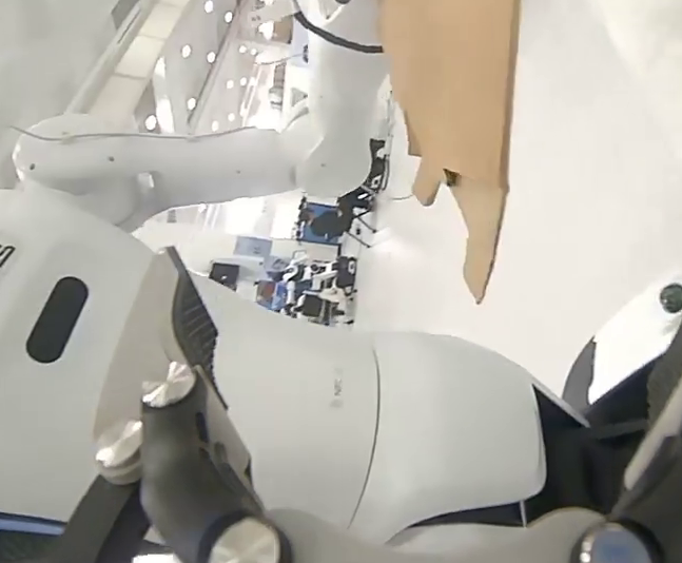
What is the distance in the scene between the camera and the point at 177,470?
79 millimetres

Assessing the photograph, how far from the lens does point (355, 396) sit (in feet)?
1.581

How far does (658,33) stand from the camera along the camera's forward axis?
34.8 cm

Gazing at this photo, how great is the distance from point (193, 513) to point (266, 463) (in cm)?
39.3

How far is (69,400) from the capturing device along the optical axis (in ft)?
1.255

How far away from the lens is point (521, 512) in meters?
0.485

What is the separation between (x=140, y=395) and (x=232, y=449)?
19 millimetres

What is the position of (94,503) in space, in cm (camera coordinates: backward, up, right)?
(-9.0, -3.5, -3.9)

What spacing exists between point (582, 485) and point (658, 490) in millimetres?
499

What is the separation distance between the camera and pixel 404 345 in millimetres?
547

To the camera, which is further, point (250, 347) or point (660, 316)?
point (660, 316)

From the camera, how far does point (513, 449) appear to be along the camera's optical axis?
0.489m

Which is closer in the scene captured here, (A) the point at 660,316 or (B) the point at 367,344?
(B) the point at 367,344

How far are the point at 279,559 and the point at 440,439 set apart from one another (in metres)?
0.445

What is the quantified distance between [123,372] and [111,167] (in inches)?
21.54

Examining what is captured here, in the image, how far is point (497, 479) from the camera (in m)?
0.477

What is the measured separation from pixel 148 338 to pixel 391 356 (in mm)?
443

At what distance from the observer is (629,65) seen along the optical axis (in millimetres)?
378

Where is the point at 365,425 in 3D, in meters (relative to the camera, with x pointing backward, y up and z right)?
(-0.473, -0.128, 0.027)

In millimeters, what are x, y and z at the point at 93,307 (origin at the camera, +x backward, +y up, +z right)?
(-421, -19, -186)

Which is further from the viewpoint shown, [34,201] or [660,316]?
[660,316]
